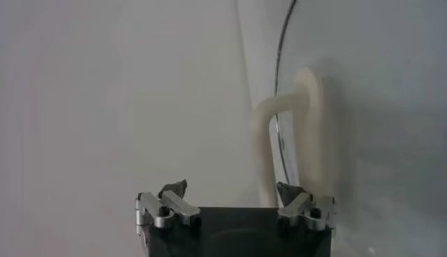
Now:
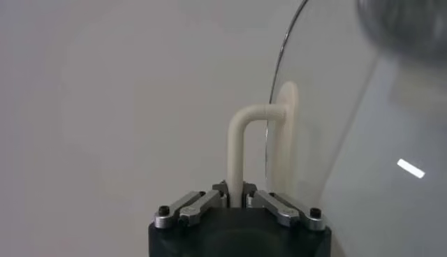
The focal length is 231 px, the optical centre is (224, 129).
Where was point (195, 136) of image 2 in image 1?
[86, 155]
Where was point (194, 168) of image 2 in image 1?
[102, 193]
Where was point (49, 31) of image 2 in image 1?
out of view
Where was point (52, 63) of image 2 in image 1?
out of view
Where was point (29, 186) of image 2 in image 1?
out of view
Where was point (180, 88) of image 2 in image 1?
[47, 106]
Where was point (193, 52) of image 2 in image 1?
[43, 64]
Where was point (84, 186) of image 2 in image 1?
out of view
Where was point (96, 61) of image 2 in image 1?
out of view
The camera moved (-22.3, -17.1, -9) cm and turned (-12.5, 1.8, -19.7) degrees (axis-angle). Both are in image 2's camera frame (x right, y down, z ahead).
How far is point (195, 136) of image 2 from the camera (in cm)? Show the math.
Match in image 1: (86, 155)
Lens distortion: small
Without the rotation = (86, 155) rotated by (12.5, -1.8, 19.7) degrees = (81, 54)
Parallax in x = 81 - 195 = -114 px
Pixels from centre = 81 - 224 = -143 px
Depth = (focal length * move right - pixels from centre * move ahead) / parallax = (231 * (-22.3) - (-143) * (-9)) / (-114) = (-5151.3 - 1287) / (-114) = -6438.3 / (-114) = 56.5 cm
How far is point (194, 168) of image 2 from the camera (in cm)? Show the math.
Match in image 1: (102, 193)
Lens distortion: small
Without the rotation = (102, 193) rotated by (12.5, -1.8, 19.7) degrees = (89, 97)
Parallax in x = 89 - 194 = -105 px
Pixels from centre = 89 - 224 = -135 px
Depth = (focal length * move right - pixels from centre * move ahead) / parallax = (231 * (-22.3) - (-135) * (-9)) / (-105) = (-5151.3 - 1215) / (-105) = -6366.3 / (-105) = 60.6 cm
